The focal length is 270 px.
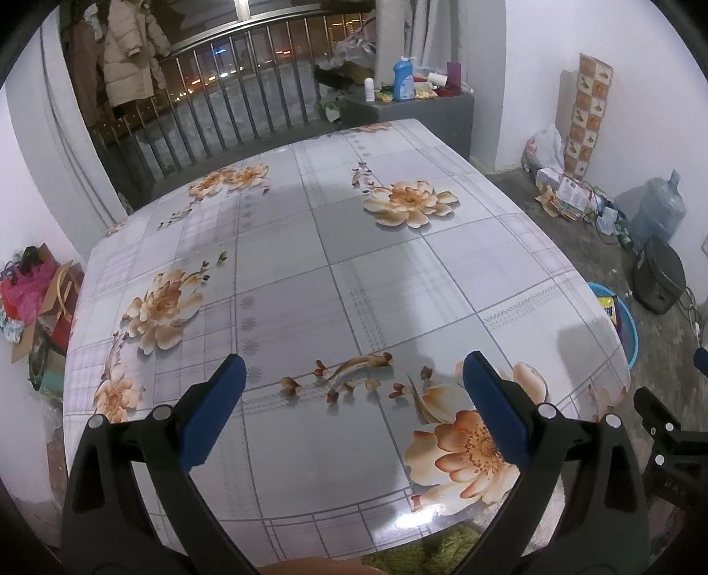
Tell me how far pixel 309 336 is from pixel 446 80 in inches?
51.04

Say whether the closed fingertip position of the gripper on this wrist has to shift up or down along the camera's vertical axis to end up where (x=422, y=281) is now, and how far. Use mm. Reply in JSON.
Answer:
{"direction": "up", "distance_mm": 35}

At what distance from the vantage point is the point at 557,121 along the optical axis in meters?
1.045

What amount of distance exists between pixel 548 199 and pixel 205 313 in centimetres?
136.3

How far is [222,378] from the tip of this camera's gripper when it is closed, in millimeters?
65

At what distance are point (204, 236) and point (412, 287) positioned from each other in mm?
272

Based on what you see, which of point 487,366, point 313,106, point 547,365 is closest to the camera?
point 487,366

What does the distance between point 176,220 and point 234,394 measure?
38.6 centimetres

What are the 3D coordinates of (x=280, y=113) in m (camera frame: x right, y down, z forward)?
(-0.644, -1.452, 1.968)

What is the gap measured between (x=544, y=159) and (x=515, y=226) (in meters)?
1.307

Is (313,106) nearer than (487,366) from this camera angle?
No

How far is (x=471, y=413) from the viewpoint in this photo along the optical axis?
153 mm

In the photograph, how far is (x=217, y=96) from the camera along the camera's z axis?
65.02 inches

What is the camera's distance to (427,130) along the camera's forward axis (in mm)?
448

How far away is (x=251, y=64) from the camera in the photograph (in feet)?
5.139

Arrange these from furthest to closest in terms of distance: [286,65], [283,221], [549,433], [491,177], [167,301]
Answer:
[286,65] → [491,177] → [283,221] → [167,301] → [549,433]

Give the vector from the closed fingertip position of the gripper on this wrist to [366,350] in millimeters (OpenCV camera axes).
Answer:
(8, 16, 67)

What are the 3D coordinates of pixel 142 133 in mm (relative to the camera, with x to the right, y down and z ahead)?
(-1839, -1283, 1544)

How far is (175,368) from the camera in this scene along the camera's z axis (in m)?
0.198

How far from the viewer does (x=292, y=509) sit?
0.401ft

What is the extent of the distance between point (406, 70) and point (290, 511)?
1.195 m

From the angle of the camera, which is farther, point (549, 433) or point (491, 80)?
point (491, 80)

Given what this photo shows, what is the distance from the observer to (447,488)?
0.124 meters

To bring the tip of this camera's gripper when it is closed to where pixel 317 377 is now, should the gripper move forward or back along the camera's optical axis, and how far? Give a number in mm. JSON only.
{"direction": "forward", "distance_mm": 56}

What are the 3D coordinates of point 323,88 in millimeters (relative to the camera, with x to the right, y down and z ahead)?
(-272, -1662, 1903)

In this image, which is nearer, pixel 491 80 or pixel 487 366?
pixel 487 366

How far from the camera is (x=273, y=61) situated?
160.4 cm
